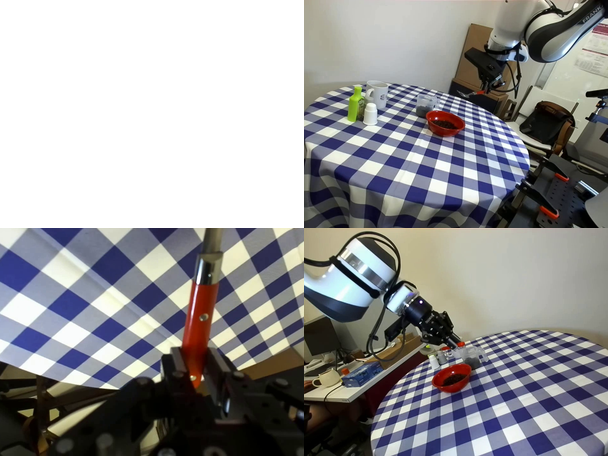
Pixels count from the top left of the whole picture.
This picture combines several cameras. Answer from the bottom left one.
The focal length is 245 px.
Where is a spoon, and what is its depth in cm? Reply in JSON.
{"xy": [204, 298], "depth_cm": 13.4}
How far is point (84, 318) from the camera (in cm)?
37.8
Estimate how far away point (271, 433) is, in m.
0.083
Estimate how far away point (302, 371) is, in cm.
108.6
